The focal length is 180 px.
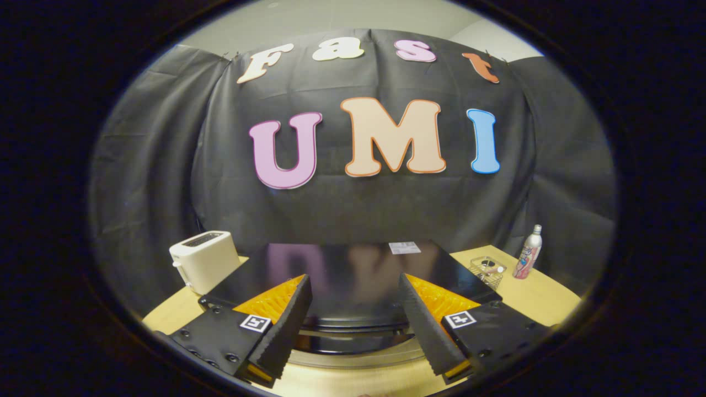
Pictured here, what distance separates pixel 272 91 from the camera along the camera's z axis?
1.755 feet

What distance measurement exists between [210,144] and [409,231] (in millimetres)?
964

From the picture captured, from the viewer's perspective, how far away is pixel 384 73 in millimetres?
511

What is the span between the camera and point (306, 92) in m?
0.54

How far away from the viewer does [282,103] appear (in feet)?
1.79

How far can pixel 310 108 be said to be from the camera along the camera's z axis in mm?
549

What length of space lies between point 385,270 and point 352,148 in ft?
1.55

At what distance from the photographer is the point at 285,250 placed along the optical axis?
0.957 ft

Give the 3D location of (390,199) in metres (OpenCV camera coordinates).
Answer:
(0.114, -0.026, 0.612)

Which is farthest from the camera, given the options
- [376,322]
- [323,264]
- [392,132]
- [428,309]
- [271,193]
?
[271,193]

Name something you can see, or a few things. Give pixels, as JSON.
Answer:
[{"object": "worktop", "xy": [546, 306]}]

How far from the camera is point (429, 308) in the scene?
8.5 centimetres

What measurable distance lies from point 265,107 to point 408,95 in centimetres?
55.4

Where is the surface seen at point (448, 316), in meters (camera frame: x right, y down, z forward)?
(0.045, 0.063, 0.065)

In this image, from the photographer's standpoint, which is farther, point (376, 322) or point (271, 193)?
point (271, 193)

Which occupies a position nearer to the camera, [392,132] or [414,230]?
[392,132]

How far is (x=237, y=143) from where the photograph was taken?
0.58 metres

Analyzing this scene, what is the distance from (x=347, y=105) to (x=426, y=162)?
14.00 inches
